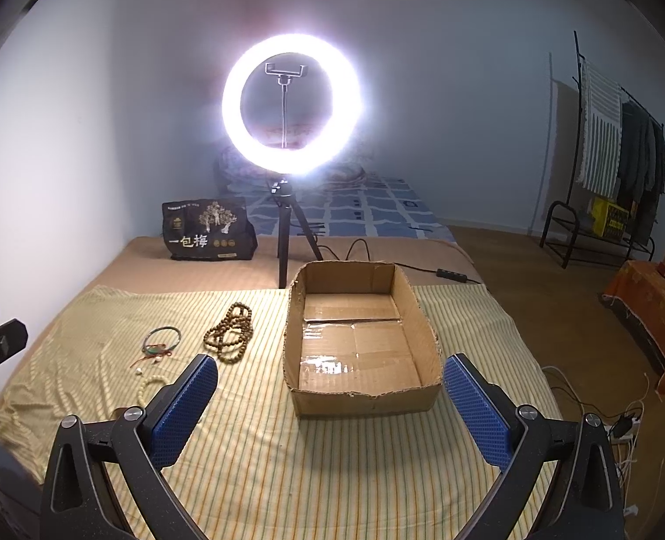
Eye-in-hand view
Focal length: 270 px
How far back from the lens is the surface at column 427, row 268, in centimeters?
57.7 cm.
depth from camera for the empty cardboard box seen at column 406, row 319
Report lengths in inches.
15.5 in.
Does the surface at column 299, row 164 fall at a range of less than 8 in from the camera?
No.
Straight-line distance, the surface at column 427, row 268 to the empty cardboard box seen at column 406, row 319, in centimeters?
22.2 cm.
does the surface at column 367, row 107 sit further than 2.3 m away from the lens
No.
